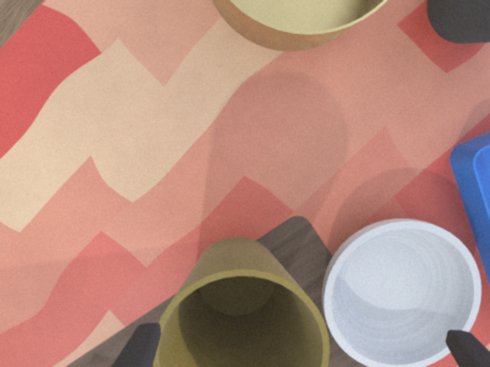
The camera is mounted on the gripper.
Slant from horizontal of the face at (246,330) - 82°
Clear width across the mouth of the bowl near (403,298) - 9 cm
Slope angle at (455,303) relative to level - 66°
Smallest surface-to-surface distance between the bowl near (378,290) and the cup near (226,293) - 2 cm
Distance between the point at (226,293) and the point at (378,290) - 10 cm
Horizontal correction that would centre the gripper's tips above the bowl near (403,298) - 10 cm
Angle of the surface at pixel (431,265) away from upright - 56°
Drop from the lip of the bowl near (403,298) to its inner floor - 3 cm
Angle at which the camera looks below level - 80°
